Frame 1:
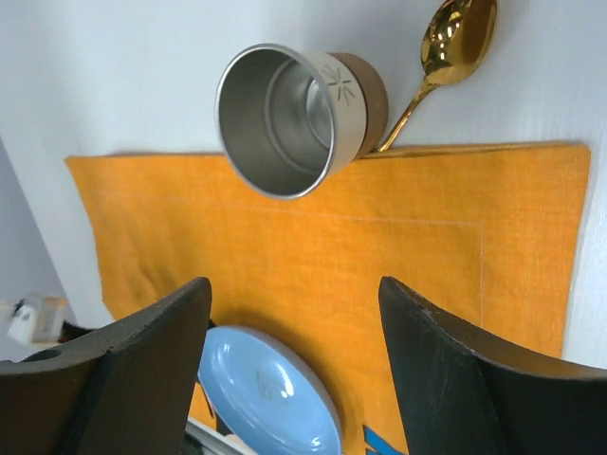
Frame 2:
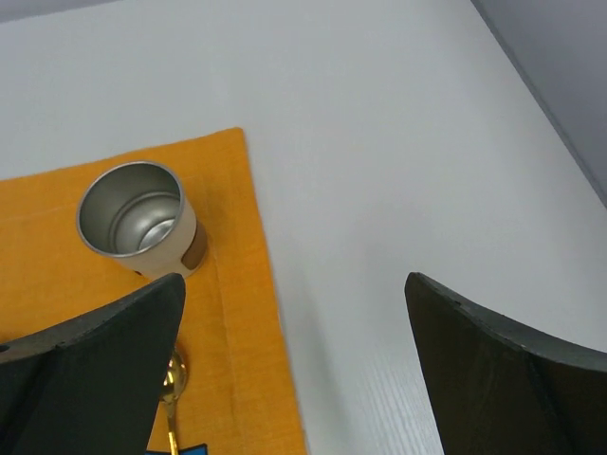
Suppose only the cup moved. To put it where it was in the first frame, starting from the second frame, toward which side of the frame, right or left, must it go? Right
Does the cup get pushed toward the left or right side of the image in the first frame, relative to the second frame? Right
